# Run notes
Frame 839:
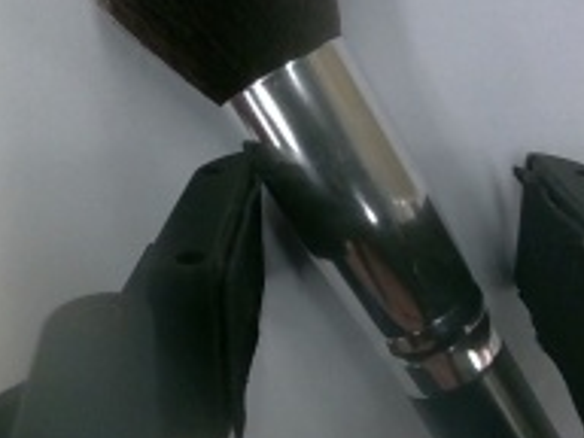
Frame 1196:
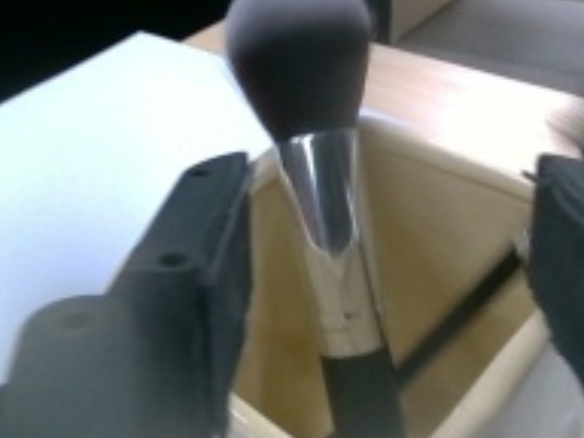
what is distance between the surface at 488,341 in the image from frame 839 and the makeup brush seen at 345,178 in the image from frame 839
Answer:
roughly 1.3 inches
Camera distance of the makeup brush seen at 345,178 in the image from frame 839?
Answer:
Approximately 3.6 inches.
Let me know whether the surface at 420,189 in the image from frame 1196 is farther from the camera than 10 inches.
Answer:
no
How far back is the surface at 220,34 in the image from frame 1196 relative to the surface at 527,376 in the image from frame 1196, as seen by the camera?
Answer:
Roughly 17.1 inches farther from the camera.
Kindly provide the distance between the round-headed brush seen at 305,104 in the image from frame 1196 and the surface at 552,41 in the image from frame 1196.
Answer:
My estimate is 64.0 inches.
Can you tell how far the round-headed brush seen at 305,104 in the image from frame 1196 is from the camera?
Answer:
That's 4.8 inches.
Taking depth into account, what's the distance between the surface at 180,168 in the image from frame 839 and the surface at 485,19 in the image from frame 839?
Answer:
Straight line: 2.2 inches.
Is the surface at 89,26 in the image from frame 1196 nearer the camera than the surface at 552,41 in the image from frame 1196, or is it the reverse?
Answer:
That's the surface at 89,26 in the image from frame 1196.
